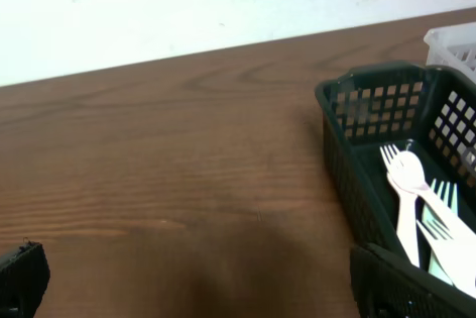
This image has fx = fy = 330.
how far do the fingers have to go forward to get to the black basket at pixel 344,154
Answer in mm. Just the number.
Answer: 166
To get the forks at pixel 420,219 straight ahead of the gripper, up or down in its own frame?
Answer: down
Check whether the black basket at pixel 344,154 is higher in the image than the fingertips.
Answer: yes
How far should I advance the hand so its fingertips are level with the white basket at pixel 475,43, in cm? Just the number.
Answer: 29
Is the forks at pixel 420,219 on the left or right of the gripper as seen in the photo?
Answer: right
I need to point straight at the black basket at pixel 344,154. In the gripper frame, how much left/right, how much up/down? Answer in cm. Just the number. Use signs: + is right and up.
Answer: [12, -5]
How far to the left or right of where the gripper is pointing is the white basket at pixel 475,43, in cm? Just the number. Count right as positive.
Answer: 30
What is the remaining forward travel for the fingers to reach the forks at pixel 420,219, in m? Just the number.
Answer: 0.15
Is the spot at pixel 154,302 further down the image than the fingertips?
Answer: yes
